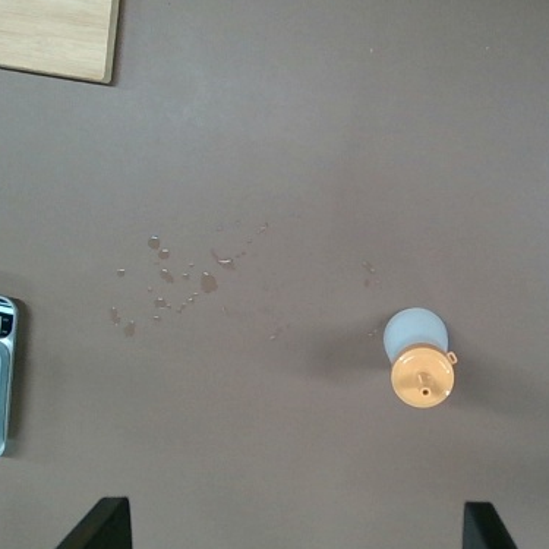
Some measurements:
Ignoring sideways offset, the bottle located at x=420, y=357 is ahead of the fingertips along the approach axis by 309 mm.
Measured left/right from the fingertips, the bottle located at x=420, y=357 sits 82 mm to the right.
